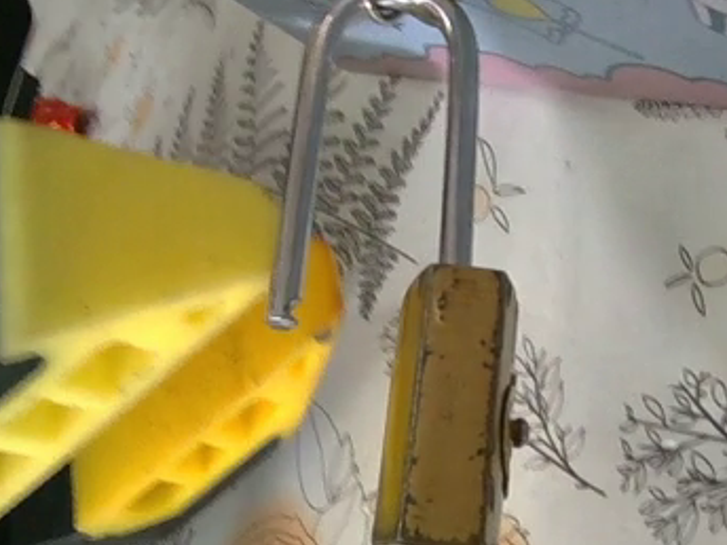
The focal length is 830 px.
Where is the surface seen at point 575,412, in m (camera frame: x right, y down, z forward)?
(0.033, 0.022, 0.125)

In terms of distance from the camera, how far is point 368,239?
0.584 feet

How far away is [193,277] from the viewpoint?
0.112 m

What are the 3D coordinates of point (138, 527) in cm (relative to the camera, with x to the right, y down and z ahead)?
(-4.1, 4.6, 14.7)

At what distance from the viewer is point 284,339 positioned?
13.3cm

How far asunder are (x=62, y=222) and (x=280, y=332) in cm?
3.9

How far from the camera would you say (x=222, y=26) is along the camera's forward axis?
0.271 m

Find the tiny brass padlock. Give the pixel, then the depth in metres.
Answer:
(444, 412), 0.074 metres

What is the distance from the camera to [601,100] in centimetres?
14.1

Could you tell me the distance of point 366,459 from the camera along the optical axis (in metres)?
0.157

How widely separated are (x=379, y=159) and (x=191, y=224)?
76 mm

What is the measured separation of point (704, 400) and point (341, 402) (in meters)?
0.078

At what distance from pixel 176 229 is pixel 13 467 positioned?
0.042 m

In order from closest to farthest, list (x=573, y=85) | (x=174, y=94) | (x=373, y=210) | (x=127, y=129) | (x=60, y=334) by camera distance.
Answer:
(x=60, y=334) < (x=573, y=85) < (x=373, y=210) < (x=174, y=94) < (x=127, y=129)

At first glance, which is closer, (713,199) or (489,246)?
(713,199)

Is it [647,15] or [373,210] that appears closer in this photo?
[647,15]

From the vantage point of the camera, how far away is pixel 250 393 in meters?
0.134

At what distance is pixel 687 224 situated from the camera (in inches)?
4.75
